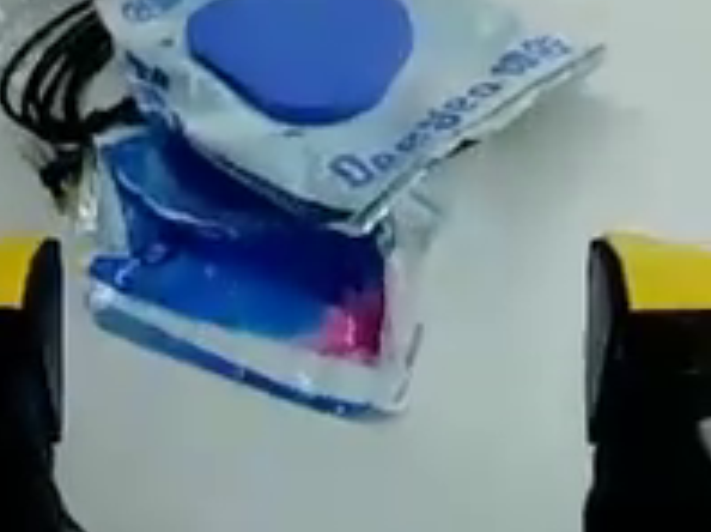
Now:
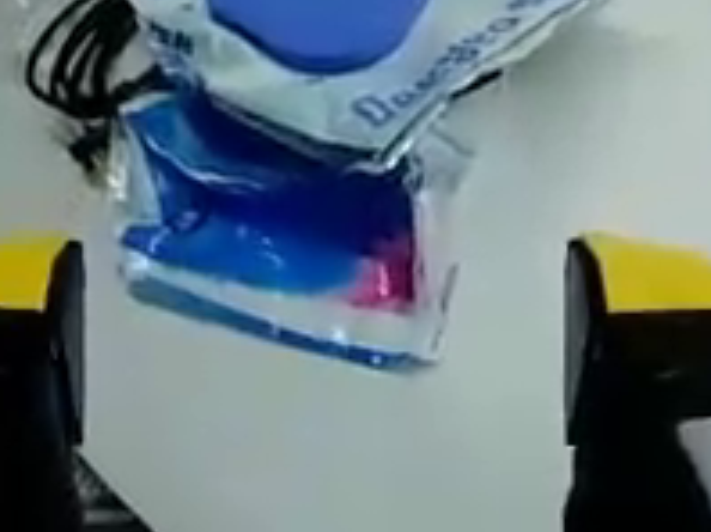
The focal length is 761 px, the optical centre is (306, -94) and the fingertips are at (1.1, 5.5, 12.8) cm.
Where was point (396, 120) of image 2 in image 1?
[375, 183]
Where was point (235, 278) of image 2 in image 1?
[204, 317]
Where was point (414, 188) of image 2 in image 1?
[387, 248]
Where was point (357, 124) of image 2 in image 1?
[335, 183]
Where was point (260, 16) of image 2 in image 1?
[240, 58]
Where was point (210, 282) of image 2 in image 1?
[178, 319]
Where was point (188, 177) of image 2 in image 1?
[159, 215]
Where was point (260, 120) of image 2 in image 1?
[236, 168]
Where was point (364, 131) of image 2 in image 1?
[342, 191]
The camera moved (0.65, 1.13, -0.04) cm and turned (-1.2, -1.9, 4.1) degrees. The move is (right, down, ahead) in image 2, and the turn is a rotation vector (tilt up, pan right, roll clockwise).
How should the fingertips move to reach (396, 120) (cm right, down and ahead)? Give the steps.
Match in image 1: (375, 183)
Lens distortion: too large to triangulate
Depth by eye ~ 18.9 cm
Right of the camera ~ 2.3 cm
Down from the camera ~ 5.5 cm
Offset = (right, down, depth) - fingertips = (2.3, 5.5, 18.9) - (1.1, 5.5, 12.8) = (1.2, 0.0, 6.1) cm
Between the fingers? no
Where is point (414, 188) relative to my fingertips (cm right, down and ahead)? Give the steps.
Match in image 1: (387, 248)
Lens distortion: too large to triangulate
Depth by eye ~ 19.2 cm
Right of the camera ~ 2.9 cm
Down from the camera ~ 7.5 cm
Offset = (right, down, depth) - fingertips = (2.9, 7.5, 19.2) - (1.1, 5.5, 12.8) = (1.8, 2.0, 6.4) cm
Between the fingers? no
